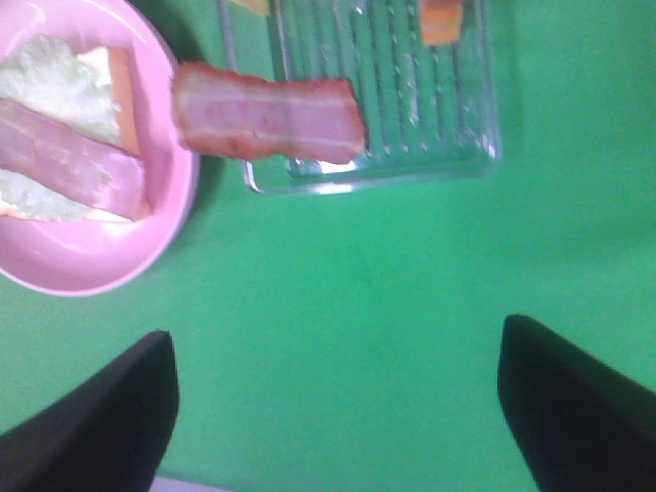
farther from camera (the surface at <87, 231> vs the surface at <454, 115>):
The surface at <87, 231>.
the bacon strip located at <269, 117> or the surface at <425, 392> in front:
The bacon strip located at <269, 117>.
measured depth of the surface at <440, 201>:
30 cm.
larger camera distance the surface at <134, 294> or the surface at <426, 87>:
The surface at <134, 294>.
